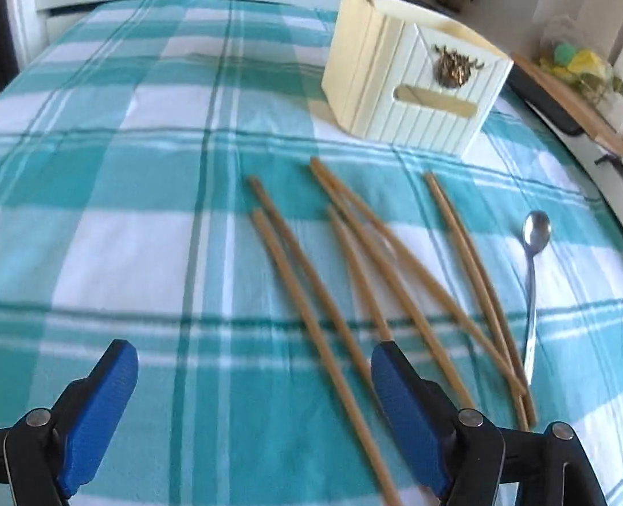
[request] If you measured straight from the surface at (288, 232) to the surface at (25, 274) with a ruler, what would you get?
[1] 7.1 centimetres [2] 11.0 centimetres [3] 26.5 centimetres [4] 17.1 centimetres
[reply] 4
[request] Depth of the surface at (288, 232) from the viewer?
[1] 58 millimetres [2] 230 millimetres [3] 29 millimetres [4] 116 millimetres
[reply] 2
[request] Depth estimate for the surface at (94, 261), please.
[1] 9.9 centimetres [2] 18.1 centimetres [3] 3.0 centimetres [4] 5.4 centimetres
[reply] 2
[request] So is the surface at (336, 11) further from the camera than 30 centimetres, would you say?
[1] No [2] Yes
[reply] 2
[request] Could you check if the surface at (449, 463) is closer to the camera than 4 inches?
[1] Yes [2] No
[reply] 1
